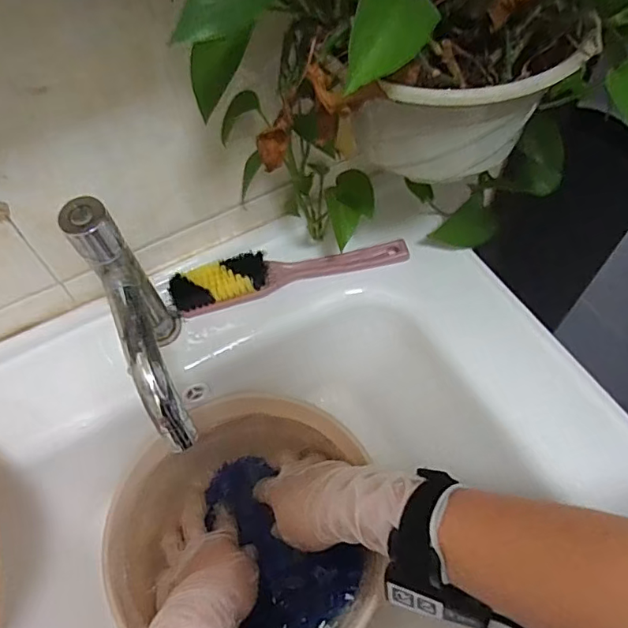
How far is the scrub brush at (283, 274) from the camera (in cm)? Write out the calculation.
Edges: (172, 300), (402, 239)
Actual size across the line of sight ≈ 22.2 cm
Size in the image = √((402 − 172)² + (300 − 239)²) = 238 px
Focal length ≈ 520 px
Distance = focal length × actual size / size in the image = 520 × 22.2 / 238 = 48.5 cm
